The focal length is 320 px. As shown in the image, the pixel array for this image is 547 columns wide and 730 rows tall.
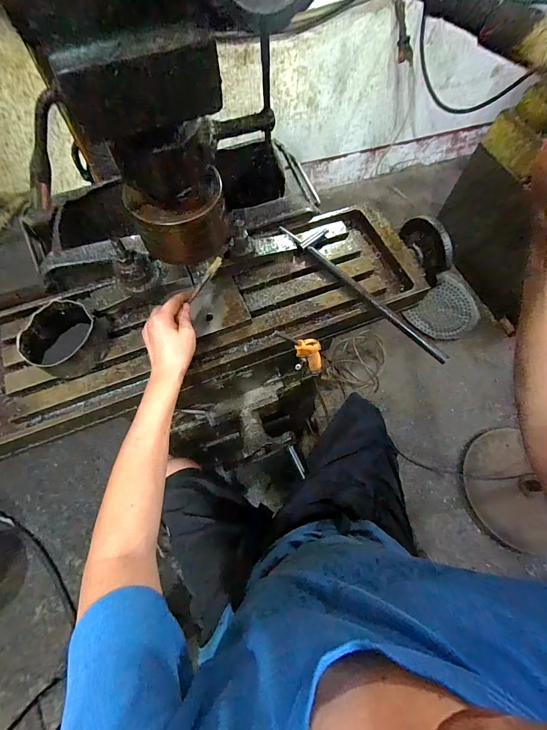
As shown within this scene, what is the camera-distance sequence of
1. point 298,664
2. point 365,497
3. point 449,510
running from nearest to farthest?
1. point 298,664
2. point 365,497
3. point 449,510

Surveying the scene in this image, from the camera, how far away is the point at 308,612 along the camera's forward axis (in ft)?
0.911

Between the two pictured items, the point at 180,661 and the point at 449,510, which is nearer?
the point at 180,661

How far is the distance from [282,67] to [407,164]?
1.069 m

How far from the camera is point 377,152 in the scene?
1887 millimetres

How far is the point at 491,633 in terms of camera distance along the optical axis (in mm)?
202

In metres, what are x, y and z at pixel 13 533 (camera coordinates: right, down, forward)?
(-0.948, 0.613, 1.178)

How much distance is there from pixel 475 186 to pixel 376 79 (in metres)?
0.680

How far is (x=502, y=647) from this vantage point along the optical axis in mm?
192

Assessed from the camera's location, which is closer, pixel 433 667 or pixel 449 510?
pixel 433 667

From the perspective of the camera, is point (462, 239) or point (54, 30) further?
point (462, 239)

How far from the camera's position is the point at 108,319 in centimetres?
55.0

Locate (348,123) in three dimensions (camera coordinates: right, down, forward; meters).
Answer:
(0.384, -1.237, 1.662)

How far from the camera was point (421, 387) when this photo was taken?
4.988ft

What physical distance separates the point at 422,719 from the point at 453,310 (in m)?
1.714

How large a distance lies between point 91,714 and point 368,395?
1.187 m

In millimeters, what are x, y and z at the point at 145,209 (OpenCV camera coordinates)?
(-159, -192, 400)

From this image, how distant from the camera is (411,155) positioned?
1.979 m

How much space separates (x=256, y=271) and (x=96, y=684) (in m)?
0.551

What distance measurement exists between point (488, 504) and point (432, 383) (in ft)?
1.733

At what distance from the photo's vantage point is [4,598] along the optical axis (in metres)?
1.113

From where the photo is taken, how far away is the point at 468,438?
54.89 inches

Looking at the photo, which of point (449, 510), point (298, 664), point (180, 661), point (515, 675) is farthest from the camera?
point (449, 510)
